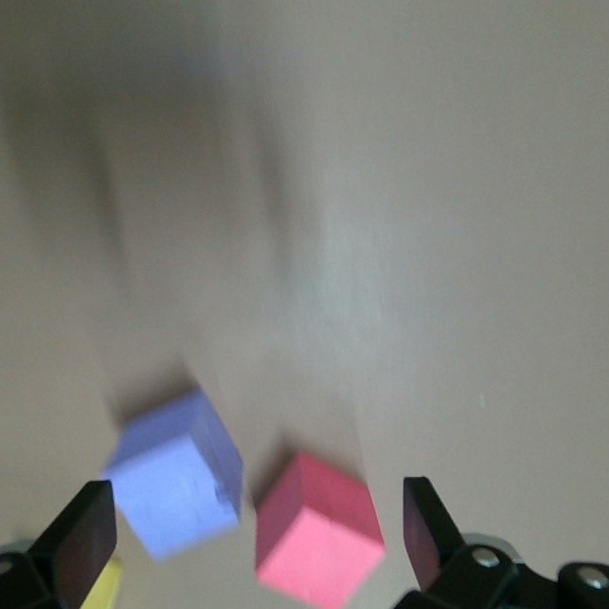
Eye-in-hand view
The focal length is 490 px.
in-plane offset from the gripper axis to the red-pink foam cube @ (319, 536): right: 2.8 cm, then down: 9.3 cm
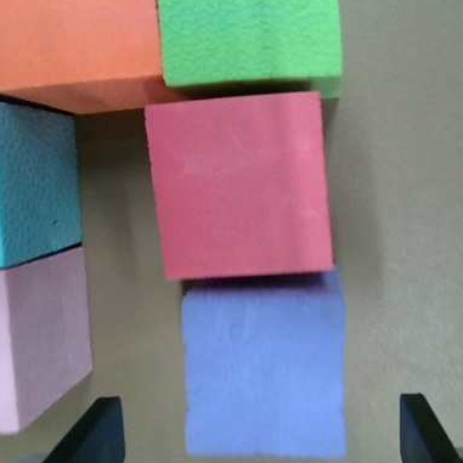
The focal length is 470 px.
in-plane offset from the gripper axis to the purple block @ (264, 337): right: 0.1 cm, then up: 2.1 cm
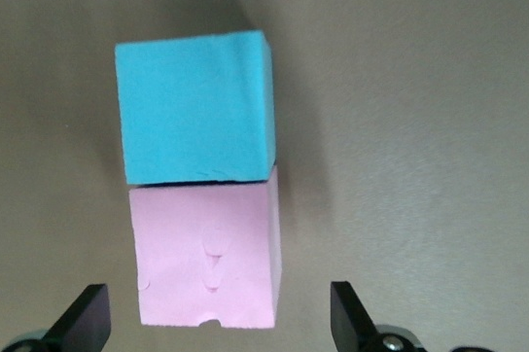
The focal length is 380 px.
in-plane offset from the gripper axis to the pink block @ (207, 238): left: 0.5 cm, then up: 2.3 cm
